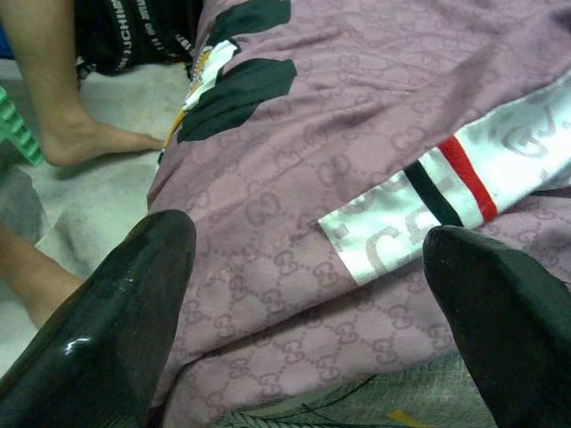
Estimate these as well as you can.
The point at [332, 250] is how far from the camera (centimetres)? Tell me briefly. It's about 14.6 centimetres away.
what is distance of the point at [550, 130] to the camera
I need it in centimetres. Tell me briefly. Approximately 15.9 centimetres.
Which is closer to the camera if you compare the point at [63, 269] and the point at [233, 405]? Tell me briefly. The point at [233, 405] is closer.
